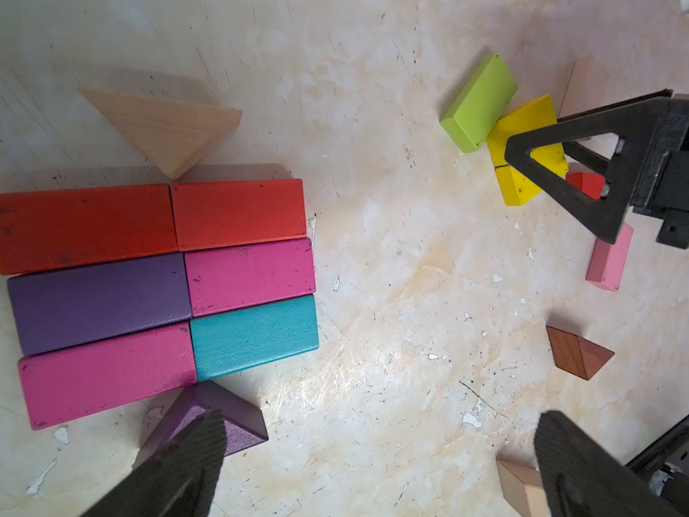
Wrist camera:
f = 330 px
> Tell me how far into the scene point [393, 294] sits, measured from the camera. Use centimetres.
21.8 cm
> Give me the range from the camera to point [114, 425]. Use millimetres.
171 mm
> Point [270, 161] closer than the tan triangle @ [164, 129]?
no
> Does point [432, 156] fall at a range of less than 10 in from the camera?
yes
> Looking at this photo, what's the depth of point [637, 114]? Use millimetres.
139 mm
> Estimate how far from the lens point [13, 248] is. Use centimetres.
13.9 cm
